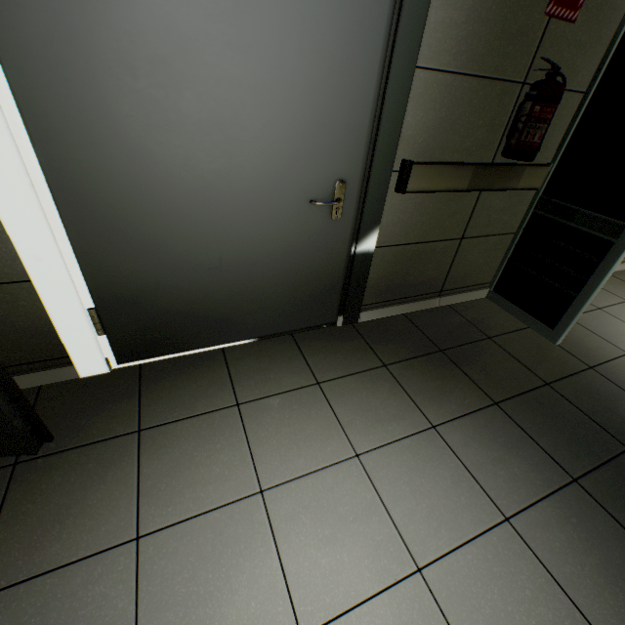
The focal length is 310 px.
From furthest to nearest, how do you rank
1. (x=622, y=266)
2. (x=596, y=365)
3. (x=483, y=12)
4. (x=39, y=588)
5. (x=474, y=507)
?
(x=622, y=266) → (x=596, y=365) → (x=483, y=12) → (x=474, y=507) → (x=39, y=588)

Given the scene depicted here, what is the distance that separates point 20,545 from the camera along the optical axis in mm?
1183

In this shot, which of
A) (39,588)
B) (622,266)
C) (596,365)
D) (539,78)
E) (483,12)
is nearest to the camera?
(39,588)

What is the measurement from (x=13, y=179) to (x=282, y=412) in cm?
157

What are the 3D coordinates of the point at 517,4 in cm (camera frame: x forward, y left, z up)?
(159, -104, 156)

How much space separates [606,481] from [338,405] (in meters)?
1.42

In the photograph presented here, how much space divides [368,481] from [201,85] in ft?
6.22

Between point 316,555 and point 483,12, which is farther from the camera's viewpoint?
point 483,12

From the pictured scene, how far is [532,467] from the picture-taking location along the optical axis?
64.4 inches

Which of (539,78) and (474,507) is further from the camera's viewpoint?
(539,78)

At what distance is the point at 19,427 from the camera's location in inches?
51.9

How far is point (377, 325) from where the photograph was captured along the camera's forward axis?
249 cm

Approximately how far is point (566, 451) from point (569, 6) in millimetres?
2434

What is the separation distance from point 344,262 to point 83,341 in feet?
5.23

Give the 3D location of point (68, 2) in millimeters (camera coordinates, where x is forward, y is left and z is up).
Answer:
(1025, 799, 1017)

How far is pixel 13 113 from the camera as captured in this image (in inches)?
44.4

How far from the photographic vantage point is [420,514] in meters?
1.40

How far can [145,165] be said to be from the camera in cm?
136

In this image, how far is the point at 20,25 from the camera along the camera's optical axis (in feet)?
3.33

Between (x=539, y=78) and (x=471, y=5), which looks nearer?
(x=471, y=5)

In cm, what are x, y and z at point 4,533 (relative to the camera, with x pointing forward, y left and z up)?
(121, 119, -85)

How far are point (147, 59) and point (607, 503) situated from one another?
2806mm

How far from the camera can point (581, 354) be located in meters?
2.45
